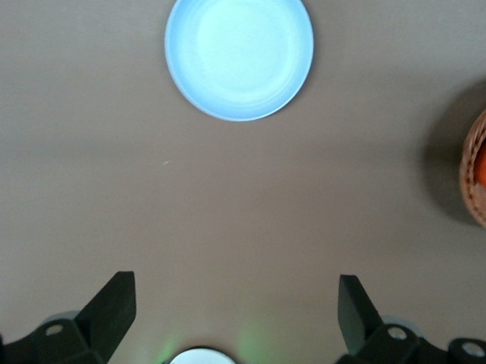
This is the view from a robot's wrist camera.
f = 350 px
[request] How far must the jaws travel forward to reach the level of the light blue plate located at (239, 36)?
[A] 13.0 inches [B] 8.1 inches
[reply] [A]
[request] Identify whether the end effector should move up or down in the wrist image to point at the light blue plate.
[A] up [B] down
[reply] [A]
